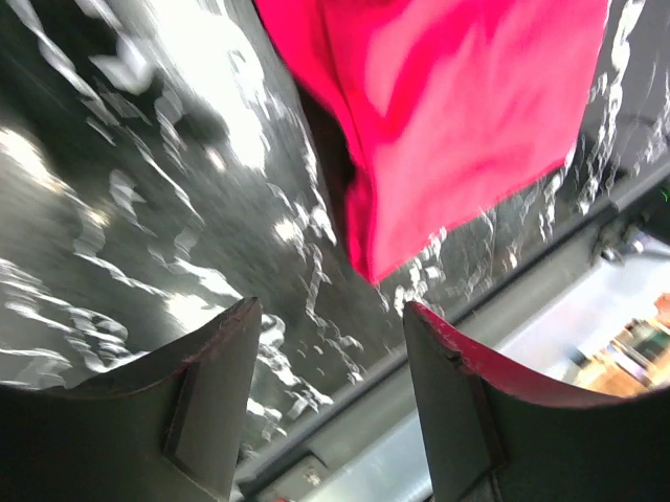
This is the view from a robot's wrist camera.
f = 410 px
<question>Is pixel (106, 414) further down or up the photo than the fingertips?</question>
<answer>down</answer>
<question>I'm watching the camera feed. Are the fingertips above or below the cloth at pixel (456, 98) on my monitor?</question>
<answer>below</answer>
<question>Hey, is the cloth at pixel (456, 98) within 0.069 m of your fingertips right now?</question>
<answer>no</answer>
